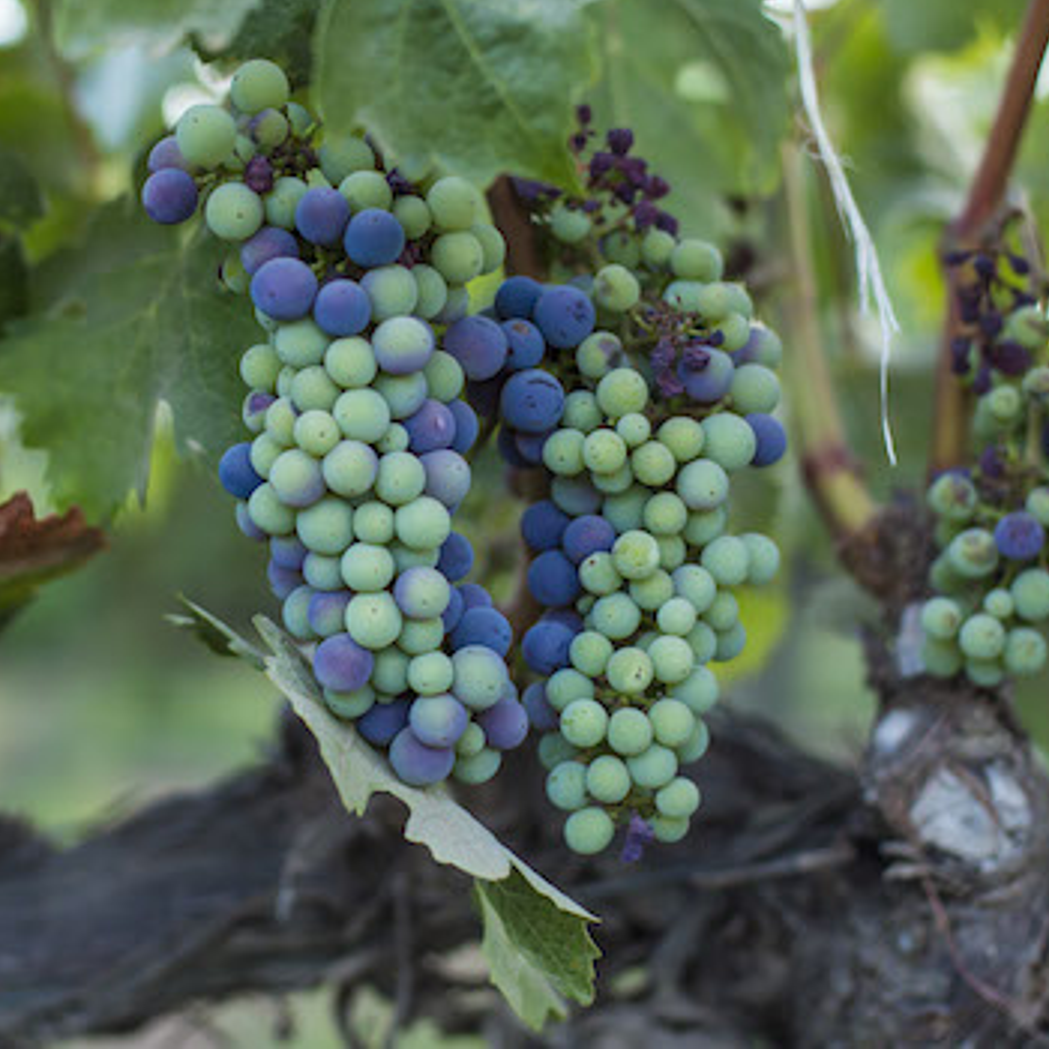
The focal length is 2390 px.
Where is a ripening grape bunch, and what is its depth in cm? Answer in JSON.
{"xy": [627, 487], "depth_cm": 50.7}
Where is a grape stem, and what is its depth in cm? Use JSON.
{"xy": [1014, 130], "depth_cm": 59.2}
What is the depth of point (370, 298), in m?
0.47
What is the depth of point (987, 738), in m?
0.59
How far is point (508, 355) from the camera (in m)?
0.51
